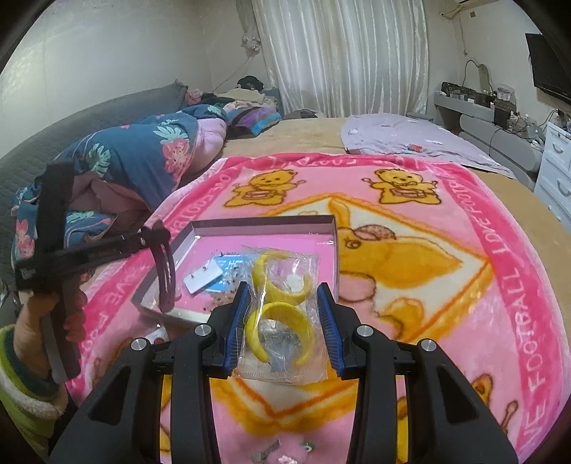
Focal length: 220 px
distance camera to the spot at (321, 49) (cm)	184.4
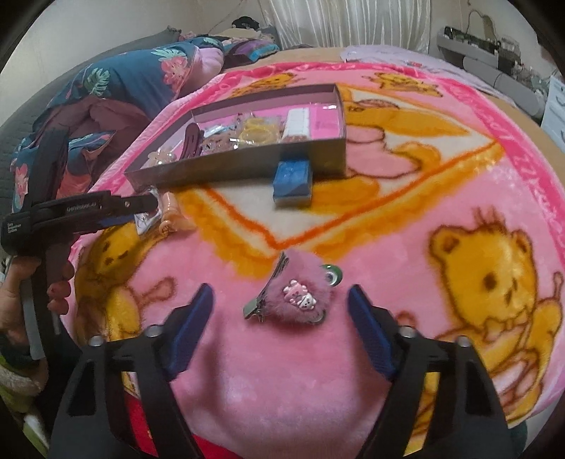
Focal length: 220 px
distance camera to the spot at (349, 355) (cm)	10.4
